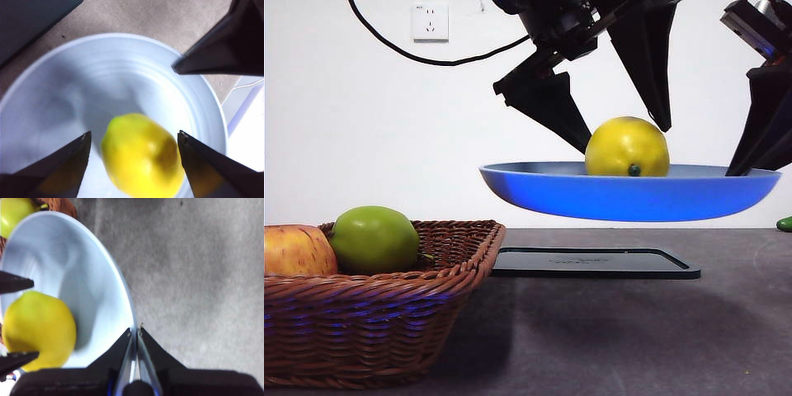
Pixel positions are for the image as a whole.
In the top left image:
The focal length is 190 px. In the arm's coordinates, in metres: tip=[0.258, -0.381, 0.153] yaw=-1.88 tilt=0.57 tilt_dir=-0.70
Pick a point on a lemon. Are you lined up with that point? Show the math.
Lemon: at (142, 154)
Spot straight below the gripper: (135, 137)
Error right in the image ~ 0.002 m
Error up in the image ~ -0.011 m
Image right, in the arm's axes = (cos(yaw), sin(yaw)) = (cos(-1.88), sin(-1.88)) = (-0.304, -0.953)
Image up, in the arm's axes = (-sin(yaw), cos(yaw)) = (0.953, -0.304)
Move = error right * image right + error up * image up = 0.002 * (-0.304, -0.953) + (-0.011) * (0.953, -0.304) = (-0.011, 0.001) m
Goal = tip + move = (0.258, -0.381) + (-0.011, 0.001) = (0.247, -0.380) m
Distance to move = sqrt((-0.011)**2 + 0.001**2) = 0.011 m
Lined up (within 0.02 m)? 0.011 < 0.02, so yes
